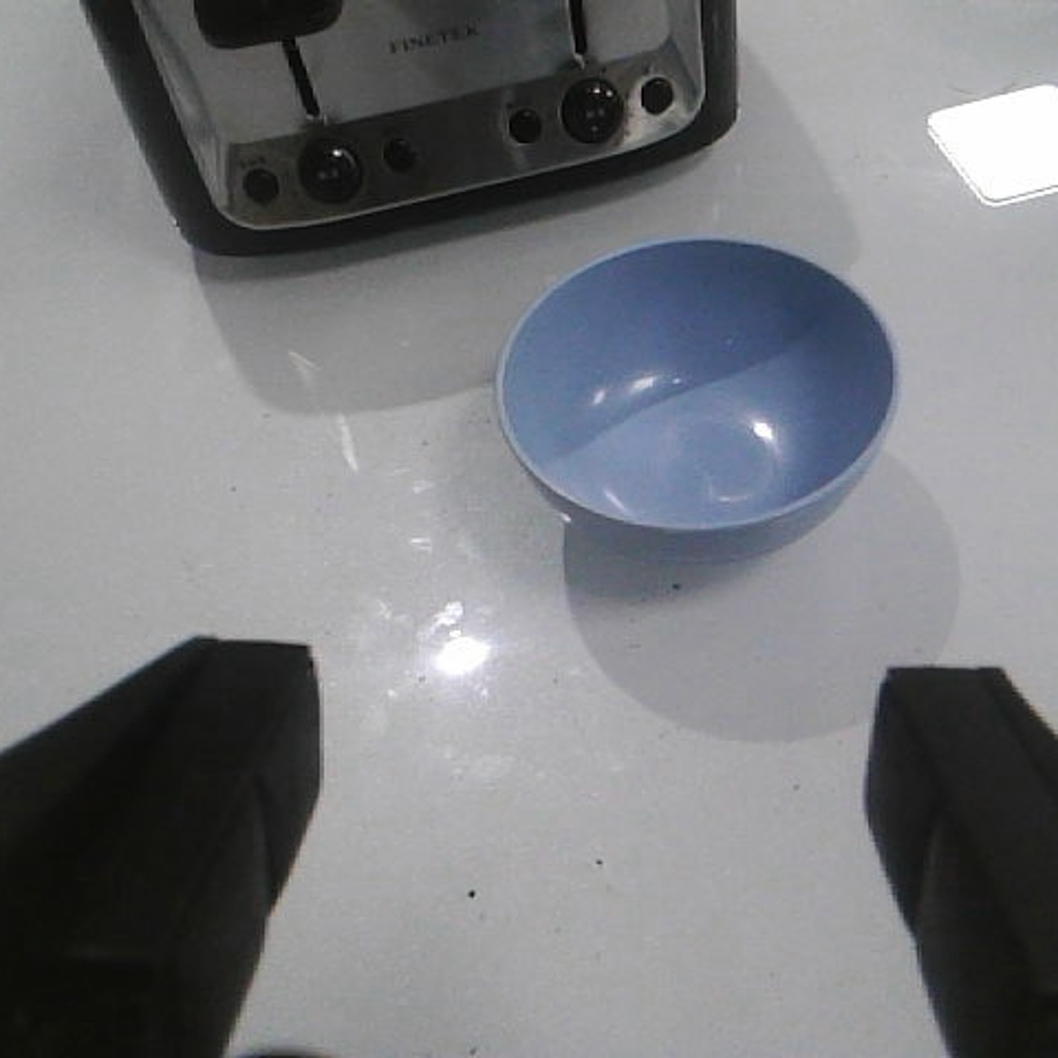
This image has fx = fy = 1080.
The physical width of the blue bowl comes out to 5.2in.
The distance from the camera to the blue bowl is 16.7in.
